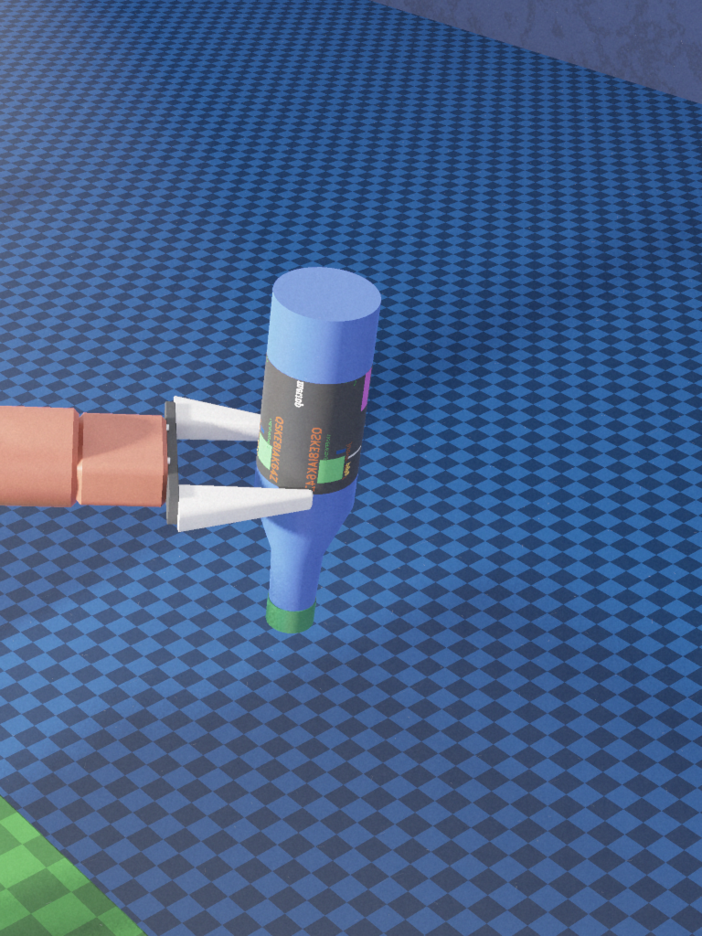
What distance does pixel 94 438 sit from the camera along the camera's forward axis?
3.522ft

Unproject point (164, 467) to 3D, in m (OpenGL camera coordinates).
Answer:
(-0.105, 0.000, -1.060)

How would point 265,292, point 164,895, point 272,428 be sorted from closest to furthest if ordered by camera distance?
point 272,428 < point 164,895 < point 265,292

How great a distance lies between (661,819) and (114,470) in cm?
136.2

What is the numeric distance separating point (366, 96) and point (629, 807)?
8.571ft

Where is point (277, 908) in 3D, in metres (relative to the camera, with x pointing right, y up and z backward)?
(-0.083, -0.499, -2.131)

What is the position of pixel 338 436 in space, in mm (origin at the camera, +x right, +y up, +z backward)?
(-7, 18, -1058)

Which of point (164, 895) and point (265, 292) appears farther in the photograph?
point (265, 292)

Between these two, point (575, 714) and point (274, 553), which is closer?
point (274, 553)

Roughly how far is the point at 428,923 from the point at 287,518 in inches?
44.59

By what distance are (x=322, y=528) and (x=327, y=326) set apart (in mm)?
138

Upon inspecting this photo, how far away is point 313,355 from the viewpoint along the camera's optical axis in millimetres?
1024

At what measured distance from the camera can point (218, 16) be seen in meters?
5.095

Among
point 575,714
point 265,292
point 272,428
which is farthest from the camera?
point 265,292

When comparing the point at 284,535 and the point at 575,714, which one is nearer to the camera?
the point at 284,535

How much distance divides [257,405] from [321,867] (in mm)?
1144

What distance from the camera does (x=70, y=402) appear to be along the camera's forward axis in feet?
10.473

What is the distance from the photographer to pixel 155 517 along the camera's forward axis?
286.5 cm

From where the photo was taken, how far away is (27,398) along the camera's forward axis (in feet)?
10.529

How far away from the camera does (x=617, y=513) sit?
2.851 metres

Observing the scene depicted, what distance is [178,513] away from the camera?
1047 mm

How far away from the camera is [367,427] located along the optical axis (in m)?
3.098

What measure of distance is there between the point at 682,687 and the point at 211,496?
1.534 metres
